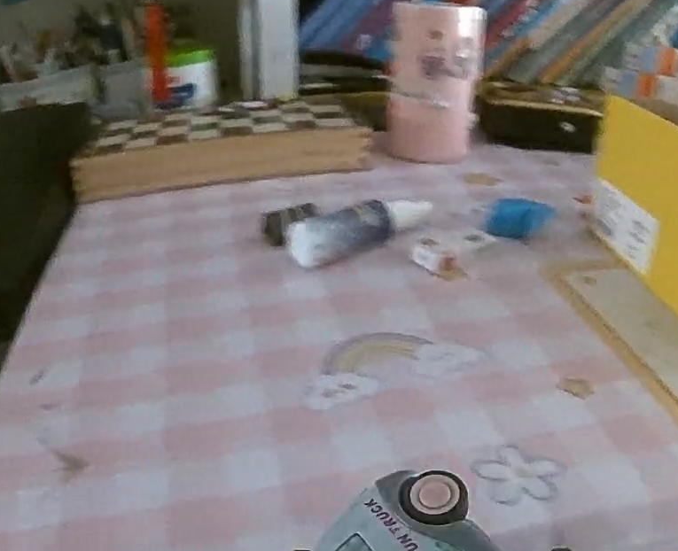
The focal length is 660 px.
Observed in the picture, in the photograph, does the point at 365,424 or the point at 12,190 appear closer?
the point at 365,424

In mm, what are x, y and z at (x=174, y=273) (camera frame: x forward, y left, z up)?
(469, 119, 4)

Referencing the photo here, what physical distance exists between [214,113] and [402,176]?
0.22m

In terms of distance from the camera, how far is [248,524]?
0.862 feet

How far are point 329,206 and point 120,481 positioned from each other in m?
0.33

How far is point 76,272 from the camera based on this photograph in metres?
0.48

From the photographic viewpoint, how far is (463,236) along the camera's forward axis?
47.4 cm

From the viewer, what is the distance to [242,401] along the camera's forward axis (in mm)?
336

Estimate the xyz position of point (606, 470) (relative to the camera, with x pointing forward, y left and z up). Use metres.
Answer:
(0.280, -0.124, -0.089)

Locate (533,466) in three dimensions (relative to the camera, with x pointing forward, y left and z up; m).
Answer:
(0.285, -0.089, -0.087)

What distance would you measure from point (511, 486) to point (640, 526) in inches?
2.56

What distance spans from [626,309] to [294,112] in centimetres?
40.8

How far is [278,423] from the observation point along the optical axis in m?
0.32

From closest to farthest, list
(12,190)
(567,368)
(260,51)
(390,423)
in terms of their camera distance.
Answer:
1. (390,423)
2. (567,368)
3. (12,190)
4. (260,51)

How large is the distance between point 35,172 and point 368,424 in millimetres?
448

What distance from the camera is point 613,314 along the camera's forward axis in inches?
15.88

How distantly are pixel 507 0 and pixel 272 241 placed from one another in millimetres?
540

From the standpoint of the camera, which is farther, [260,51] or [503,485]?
[260,51]

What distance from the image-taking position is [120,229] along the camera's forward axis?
54.7 centimetres

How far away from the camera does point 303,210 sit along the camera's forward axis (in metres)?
0.51

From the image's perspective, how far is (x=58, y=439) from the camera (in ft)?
1.03

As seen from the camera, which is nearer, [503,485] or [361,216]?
[503,485]

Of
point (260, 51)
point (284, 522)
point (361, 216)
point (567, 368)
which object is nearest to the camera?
point (284, 522)
